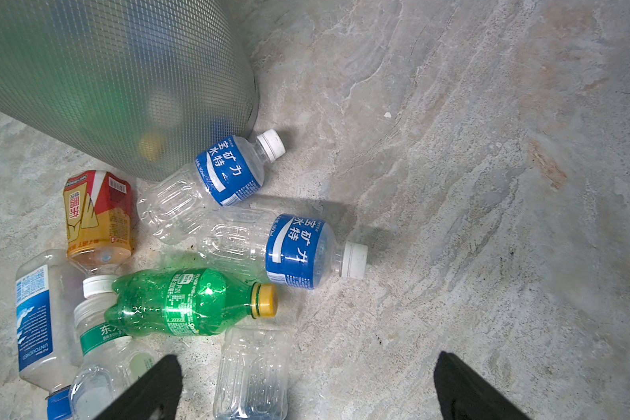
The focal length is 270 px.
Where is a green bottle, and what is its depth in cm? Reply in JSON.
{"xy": [179, 302], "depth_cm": 24.0}
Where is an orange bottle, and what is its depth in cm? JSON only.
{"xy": [99, 212], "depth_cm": 29.5}
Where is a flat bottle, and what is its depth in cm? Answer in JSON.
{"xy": [35, 319], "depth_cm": 26.7}
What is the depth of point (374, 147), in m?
0.315
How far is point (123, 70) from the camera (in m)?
0.197
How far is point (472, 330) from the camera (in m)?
0.248
